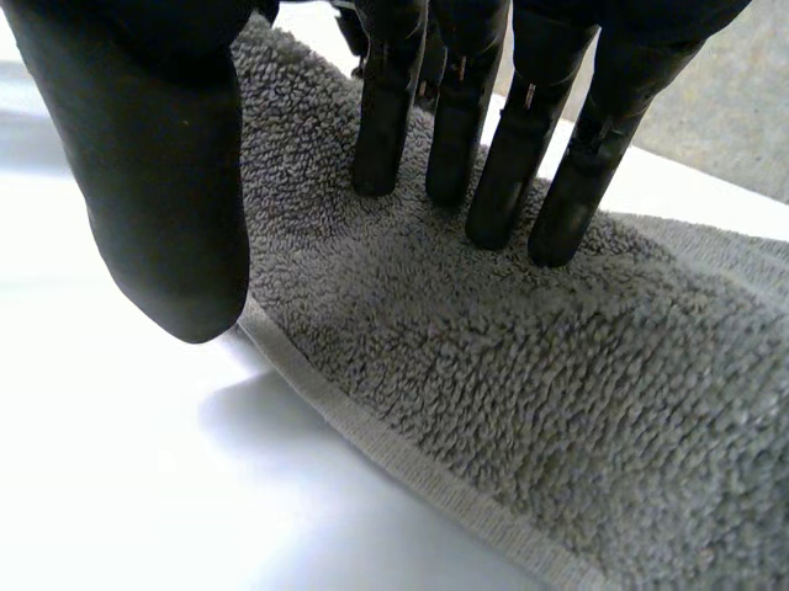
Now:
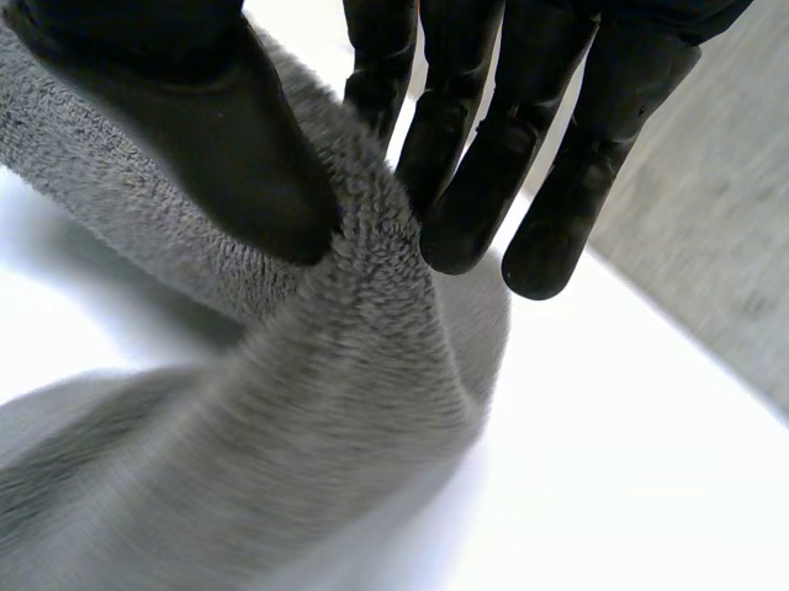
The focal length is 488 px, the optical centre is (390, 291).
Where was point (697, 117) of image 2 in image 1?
out of view
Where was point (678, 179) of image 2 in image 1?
out of view
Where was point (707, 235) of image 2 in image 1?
out of view
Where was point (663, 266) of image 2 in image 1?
out of view
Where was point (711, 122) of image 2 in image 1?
out of view
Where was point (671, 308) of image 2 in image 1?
out of view
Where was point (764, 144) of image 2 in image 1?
out of view
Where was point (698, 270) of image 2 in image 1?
out of view
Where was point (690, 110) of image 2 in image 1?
out of view
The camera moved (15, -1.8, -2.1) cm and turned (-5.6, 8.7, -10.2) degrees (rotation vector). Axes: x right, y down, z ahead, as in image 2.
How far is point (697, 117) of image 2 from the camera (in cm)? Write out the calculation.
In image 1: out of view, so can't triangulate
Depth ≈ 55.8 cm
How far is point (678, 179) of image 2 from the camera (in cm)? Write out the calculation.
In image 1: out of view, so can't triangulate
Depth ≈ 57.6 cm
